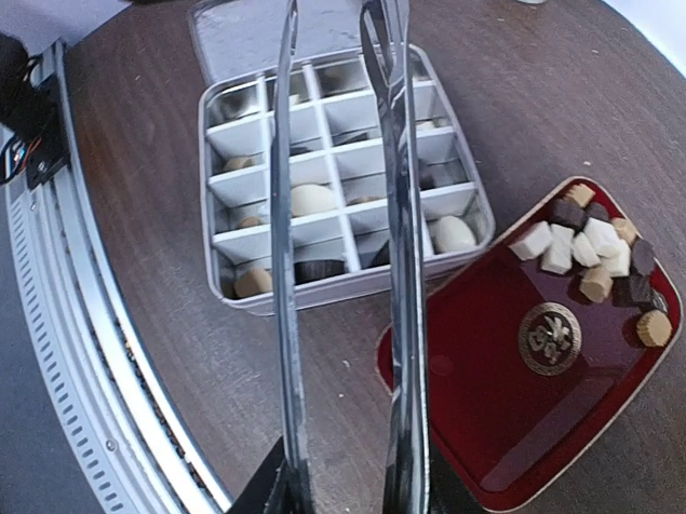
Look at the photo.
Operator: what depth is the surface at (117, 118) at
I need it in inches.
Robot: 13.3 in, roughly.
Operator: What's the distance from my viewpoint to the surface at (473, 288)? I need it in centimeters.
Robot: It's about 25.7 cm away.
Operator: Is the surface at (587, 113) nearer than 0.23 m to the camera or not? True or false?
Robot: False.
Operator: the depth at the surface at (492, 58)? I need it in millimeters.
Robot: Roughly 318 mm from the viewpoint.
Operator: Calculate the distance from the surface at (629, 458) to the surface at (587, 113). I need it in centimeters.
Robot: approx 32.5 cm
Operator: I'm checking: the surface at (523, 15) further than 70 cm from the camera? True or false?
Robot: False.
